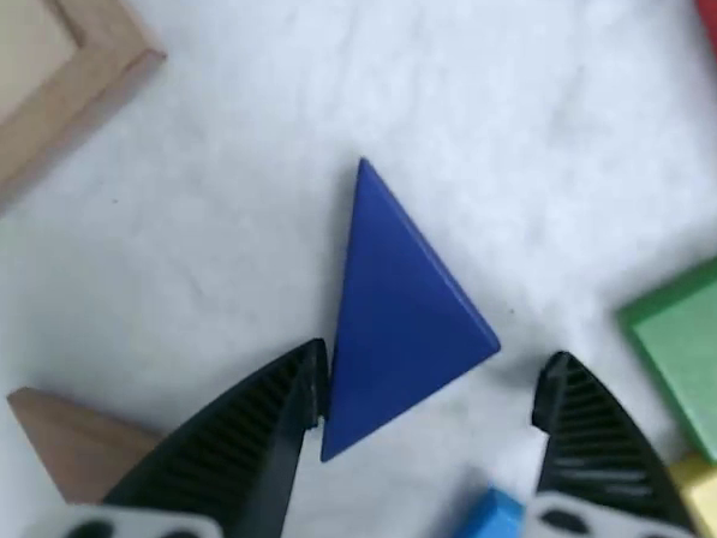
From this vantage point, how far off is the dark blue triangle at (395, 311)?
12.1 centimeters from the camera.
What depth does the camera see the point at (653, 233) at?
The camera is 11.1 centimeters from the point at (653, 233).
What's the extra depth of the point at (84, 470) beyond the point at (506, 118)?
That's about 2.2 centimeters.
